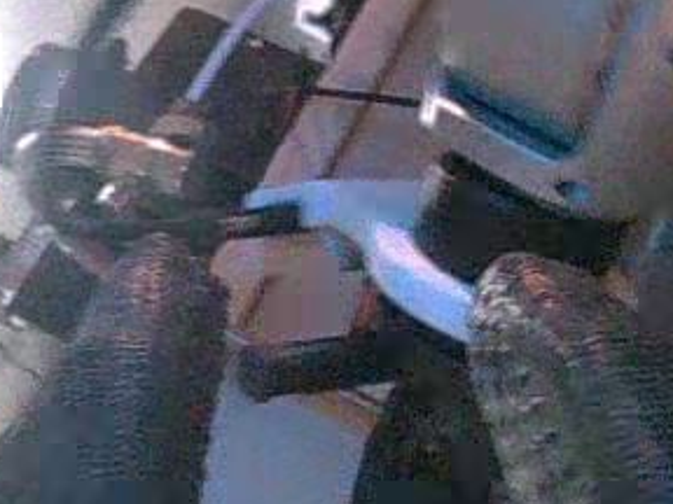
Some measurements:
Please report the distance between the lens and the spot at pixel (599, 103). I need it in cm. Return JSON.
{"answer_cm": 20.7}
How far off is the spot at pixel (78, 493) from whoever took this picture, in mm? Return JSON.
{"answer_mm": 63}
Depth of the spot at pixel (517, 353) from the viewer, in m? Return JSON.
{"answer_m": 0.090}
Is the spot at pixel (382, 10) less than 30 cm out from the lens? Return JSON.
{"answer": false}
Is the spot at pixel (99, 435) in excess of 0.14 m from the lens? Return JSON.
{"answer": false}
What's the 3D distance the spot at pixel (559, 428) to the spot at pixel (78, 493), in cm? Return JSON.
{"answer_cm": 3.9}
